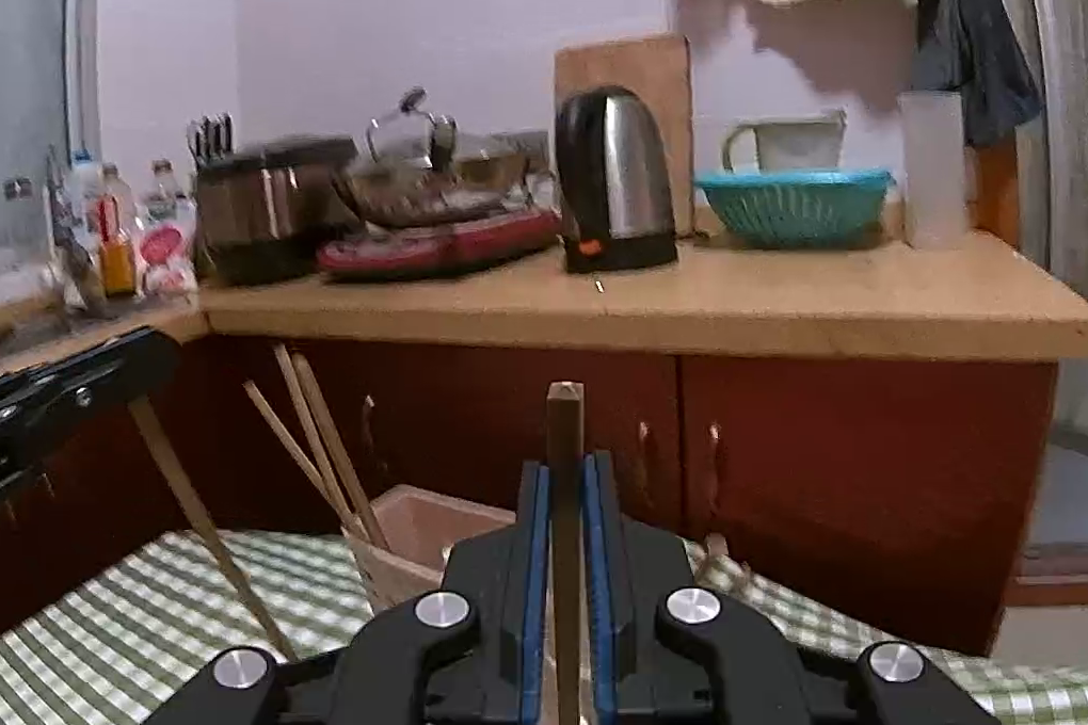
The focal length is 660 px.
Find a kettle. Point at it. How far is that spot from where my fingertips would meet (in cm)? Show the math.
Where the fingertips would meet: pixel (568, 498), depth ~ 12.9 cm
Kettle: pixel (613, 178), depth ~ 76.9 cm
Forward = object depth - fingertip depth = 76.9 - 12.9 = 64.0 cm
Right of the fingertips ~ 6.0 cm
Down from the fingertips ~ -20.3 cm
Straight-line distance = sqrt(forward**2 + right**2 + down**2) = sqrt(64.0**2 + 6.0**2 + (-20.3)**2) = 67.4 cm
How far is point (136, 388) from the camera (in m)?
0.17
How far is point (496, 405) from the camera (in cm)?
72.1
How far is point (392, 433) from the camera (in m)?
0.80
